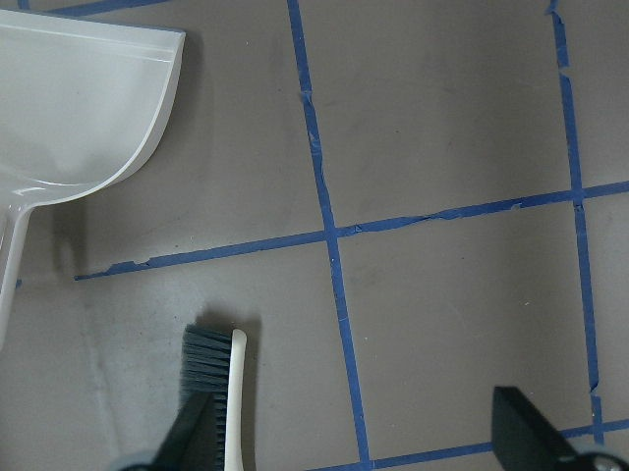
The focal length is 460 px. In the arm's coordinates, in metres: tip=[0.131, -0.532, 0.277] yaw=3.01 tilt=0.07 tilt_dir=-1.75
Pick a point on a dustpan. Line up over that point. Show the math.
Dustpan: pixel (88, 87)
Where the gripper would land: (329, 283)
Offset right in the picture ~ -0.218 m
Offset up in the picture ~ 0.189 m
Picture right, in the arm's axes = (cos(yaw), sin(yaw)) = (cos(3.01), sin(3.01)) = (-0.991, 0.131)
Picture up, in the arm's axes = (-sin(yaw), cos(yaw)) = (-0.131, -0.991)
Move = offset right * picture right + offset up * picture up = -0.218 * (-0.991, 0.131) + 0.189 * (-0.131, -0.991) = (0.191, -0.216) m
Goal = tip + move = (0.131, -0.532) + (0.191, -0.216) = (0.322, -0.748) m
Length of the move = sqrt(0.191**2 + (-0.216)**2) = 0.288 m
Lined up already (within 0.02 m)? 0.288 >= 0.02, so no
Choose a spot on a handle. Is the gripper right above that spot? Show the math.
Handle: pixel (16, 216)
Where the gripper would land: (329, 283)
Offset right in the picture ~ -0.268 m
Offset up in the picture ~ 0.071 m
Picture right, in the arm's axes = (cos(yaw), sin(yaw)) = (cos(3.01), sin(3.01)) = (-0.991, 0.131)
Picture up, in the arm's axes = (-sin(yaw), cos(yaw)) = (-0.131, -0.991)
Move = offset right * picture right + offset up * picture up = -0.268 * (-0.991, 0.131) + 0.071 * (-0.131, -0.991) = (0.256, -0.105) m
Goal = tip + move = (0.131, -0.532) + (0.256, -0.105) = (0.387, -0.637) m
Length of the move = sqrt(0.256**2 + (-0.105)**2) = 0.277 m
Lined up (within 0.02 m)? 0.277 >= 0.02, so no
